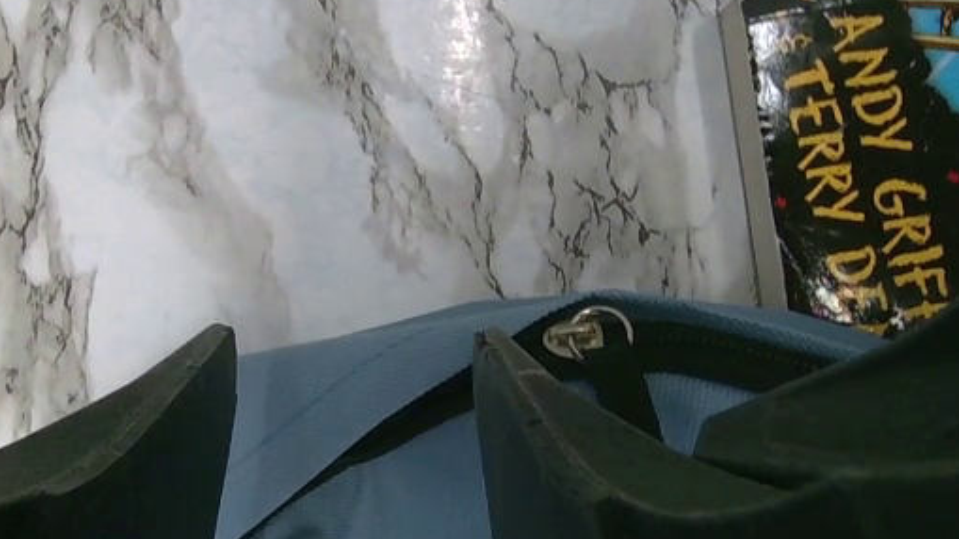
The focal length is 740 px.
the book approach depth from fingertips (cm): 6.5
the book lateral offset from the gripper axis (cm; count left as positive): -12.0
